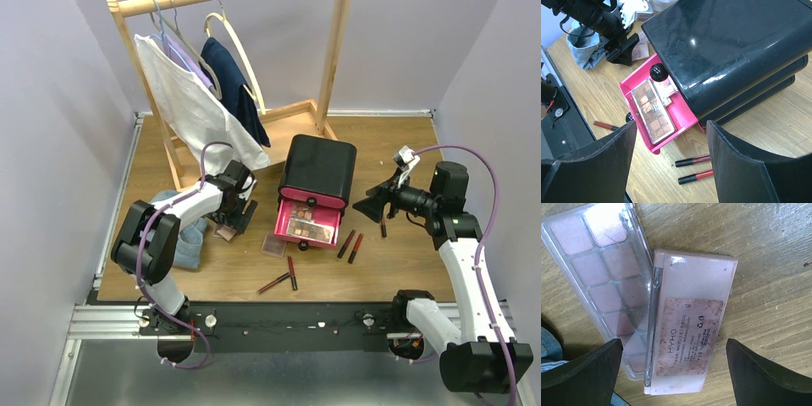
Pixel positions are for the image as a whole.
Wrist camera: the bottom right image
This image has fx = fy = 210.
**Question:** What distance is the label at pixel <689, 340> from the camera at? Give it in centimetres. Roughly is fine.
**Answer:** 13 centimetres

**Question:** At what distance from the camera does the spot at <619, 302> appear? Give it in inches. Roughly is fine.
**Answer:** 6 inches

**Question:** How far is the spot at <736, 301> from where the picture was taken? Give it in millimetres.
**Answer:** 139 millimetres

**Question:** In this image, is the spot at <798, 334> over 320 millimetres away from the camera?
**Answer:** No

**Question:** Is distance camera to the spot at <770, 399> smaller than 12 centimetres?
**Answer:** Yes

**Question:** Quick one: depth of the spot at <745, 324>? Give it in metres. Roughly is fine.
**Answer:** 0.15 metres

